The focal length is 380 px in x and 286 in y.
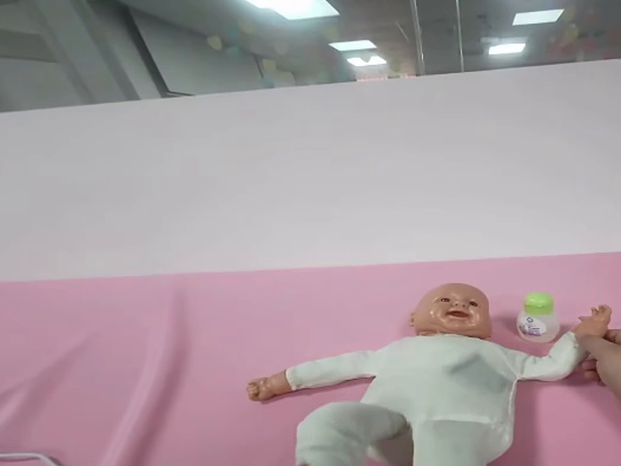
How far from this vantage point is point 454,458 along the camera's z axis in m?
0.233

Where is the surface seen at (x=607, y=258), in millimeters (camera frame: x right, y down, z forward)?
(604, 48, 653)

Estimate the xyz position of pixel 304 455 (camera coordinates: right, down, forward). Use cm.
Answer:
(-1.2, 21.6, 26.5)

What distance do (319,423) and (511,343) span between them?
0.332m

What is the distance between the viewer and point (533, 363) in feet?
1.176

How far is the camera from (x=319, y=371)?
0.474 meters

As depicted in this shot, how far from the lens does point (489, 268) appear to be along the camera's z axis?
77.4cm

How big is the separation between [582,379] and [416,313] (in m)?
0.239

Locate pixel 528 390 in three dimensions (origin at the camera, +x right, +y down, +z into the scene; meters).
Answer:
(0.235, 0.235, 0.349)

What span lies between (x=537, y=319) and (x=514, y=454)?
9.10 inches

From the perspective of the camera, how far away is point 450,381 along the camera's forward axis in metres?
0.338

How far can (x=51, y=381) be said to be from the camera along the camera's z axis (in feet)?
2.282

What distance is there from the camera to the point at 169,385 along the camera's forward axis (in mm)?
588

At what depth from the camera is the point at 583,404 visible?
300 mm

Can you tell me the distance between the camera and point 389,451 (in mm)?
309

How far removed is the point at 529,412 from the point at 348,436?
0.211m
